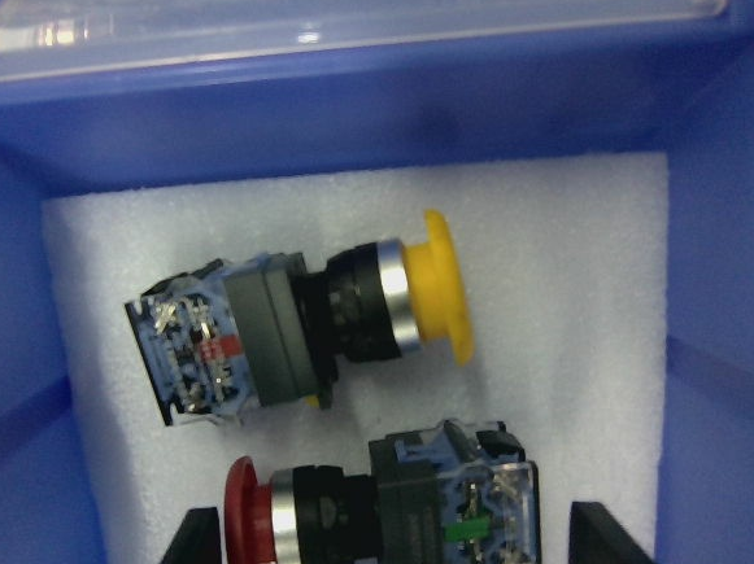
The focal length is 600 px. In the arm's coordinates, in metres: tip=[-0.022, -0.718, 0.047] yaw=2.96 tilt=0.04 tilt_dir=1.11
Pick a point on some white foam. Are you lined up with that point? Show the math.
White foam: pixel (561, 239)
Going straight down, the gripper lands at: (390, 522)
Offset right in the picture ≈ 0.050 m
Offset up in the picture ≈ 0.073 m
Picture right, in the arm's axes = (cos(yaw), sin(yaw)) = (cos(2.96), sin(2.96)) = (-0.984, 0.181)
Picture up, in the arm's axes = (-sin(yaw), cos(yaw)) = (-0.181, -0.984)
Move = offset right × picture right + offset up × picture up = 0.050 × (-0.984, 0.181) + 0.073 × (-0.181, -0.984) = (-0.062, -0.063) m
New position = tip + move = (-0.022, -0.718) + (-0.062, -0.063) = (-0.084, -0.781) m
Distance to move = √((-0.062)² + (-0.063)²) = 0.088 m
Lined up (within 0.02 m)? 0.088 ≥ 0.02, so no
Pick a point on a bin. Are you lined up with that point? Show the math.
Bin: pixel (667, 83)
Going straight down, the gripper lands at: (390, 522)
Offset right in the picture ≈ 0.064 m
Offset up in the picture ≈ 0.109 m
Picture right, in the arm's axes = (cos(yaw), sin(yaw)) = (cos(2.96), sin(2.96)) = (-0.984, 0.181)
Picture up, in the arm's axes = (-sin(yaw), cos(yaw)) = (-0.181, -0.984)
Move = offset right × picture right + offset up × picture up = 0.064 × (-0.984, 0.181) + 0.109 × (-0.181, -0.984) = (-0.083, -0.096) m
New position = tip + move = (-0.022, -0.718) + (-0.083, -0.096) = (-0.105, -0.814) m
Distance to move = √((-0.083)² + (-0.096)²) = 0.127 m
Lined up (within 0.02 m)? 0.127 ≥ 0.02, so no
